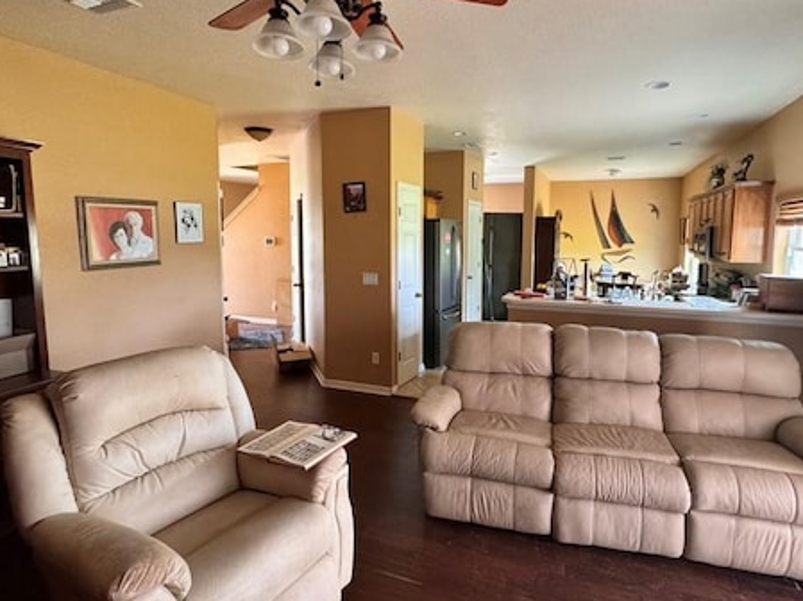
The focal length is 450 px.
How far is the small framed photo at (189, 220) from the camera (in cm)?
388.5
